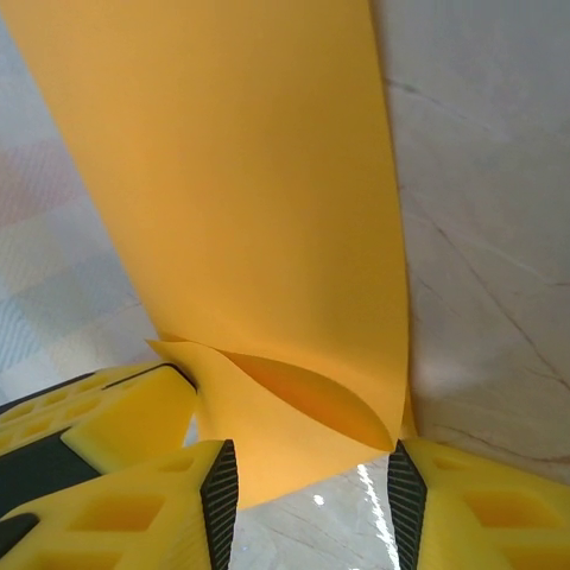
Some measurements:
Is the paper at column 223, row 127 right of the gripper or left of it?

left

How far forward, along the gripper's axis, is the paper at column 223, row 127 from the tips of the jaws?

0.9 in

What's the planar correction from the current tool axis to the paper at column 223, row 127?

left: 0.6 in; up: 2.4 in

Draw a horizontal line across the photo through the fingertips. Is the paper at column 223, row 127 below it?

no

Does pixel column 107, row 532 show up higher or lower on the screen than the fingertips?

lower

